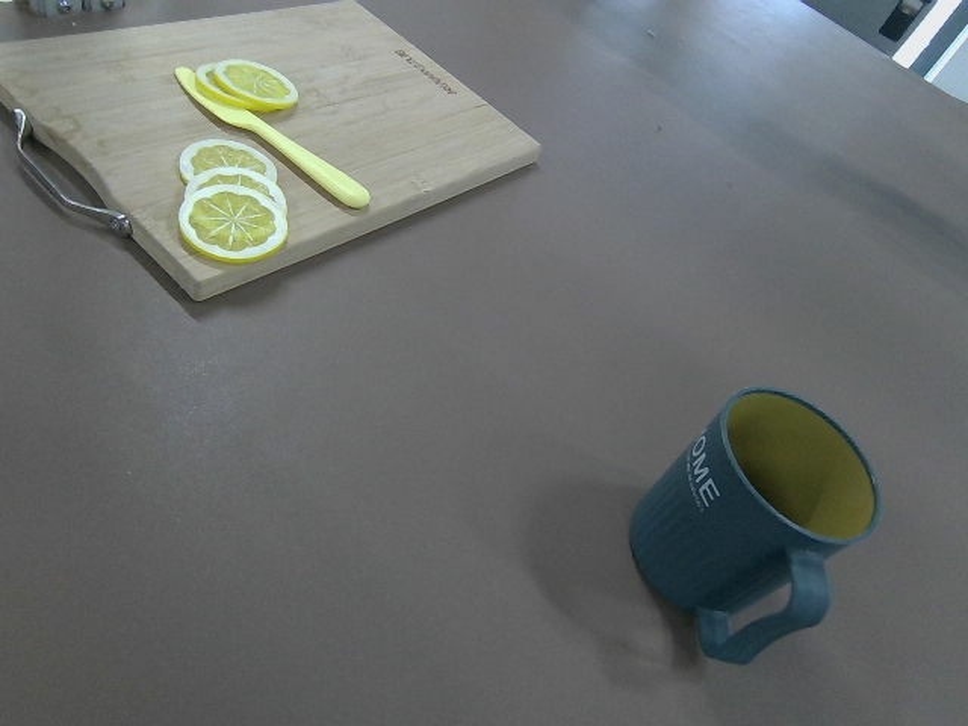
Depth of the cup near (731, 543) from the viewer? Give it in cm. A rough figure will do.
The cup near (731, 543) sits about 31 centimetres away.
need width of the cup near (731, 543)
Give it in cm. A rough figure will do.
I'd estimate 12 centimetres.
